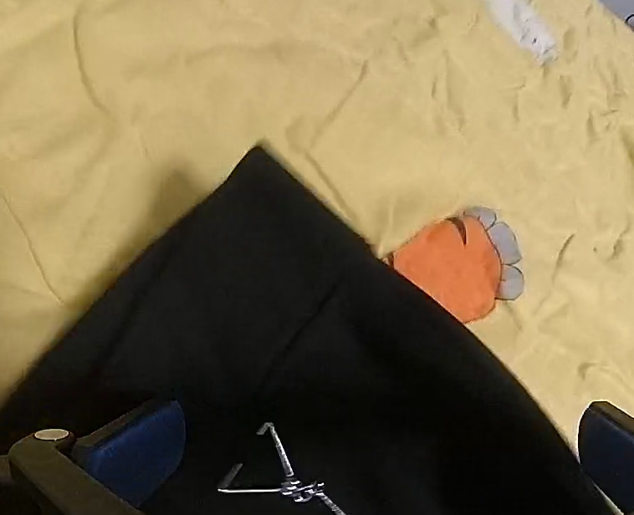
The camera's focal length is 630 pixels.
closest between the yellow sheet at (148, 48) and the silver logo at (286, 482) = the silver logo
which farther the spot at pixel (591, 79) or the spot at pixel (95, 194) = the spot at pixel (591, 79)
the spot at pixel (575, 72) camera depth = 0.387 meters
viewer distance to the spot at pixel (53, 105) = 0.190 meters
